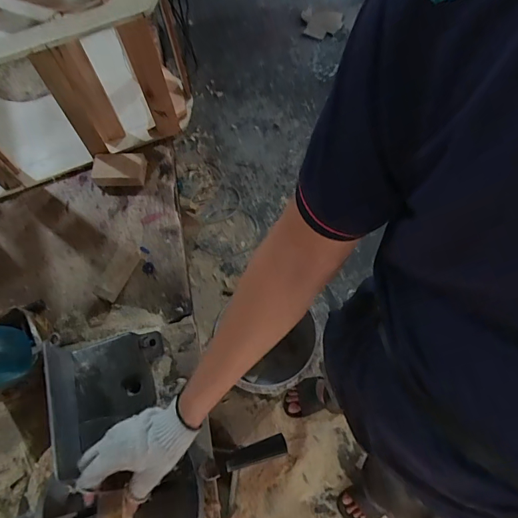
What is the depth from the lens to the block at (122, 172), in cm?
80.7
